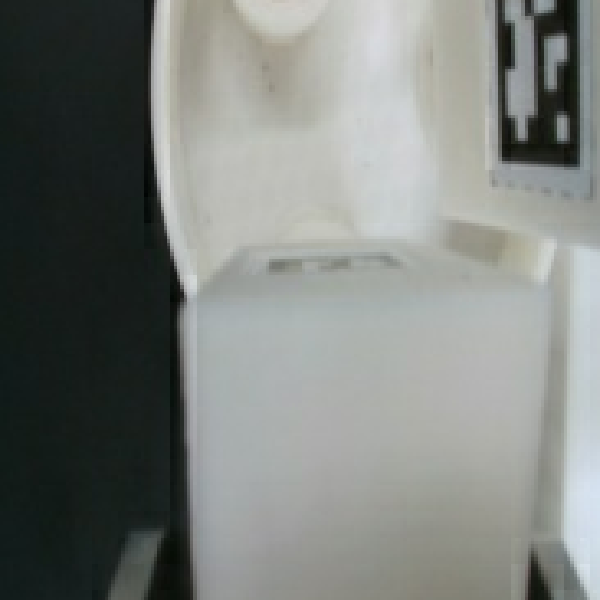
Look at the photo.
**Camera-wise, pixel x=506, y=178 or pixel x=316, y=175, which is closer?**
pixel x=506, y=178

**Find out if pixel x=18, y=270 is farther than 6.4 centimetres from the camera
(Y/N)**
Y

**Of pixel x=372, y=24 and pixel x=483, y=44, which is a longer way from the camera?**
pixel x=372, y=24

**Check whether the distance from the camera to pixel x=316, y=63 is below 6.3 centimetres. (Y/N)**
N

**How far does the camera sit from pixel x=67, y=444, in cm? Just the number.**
15.7

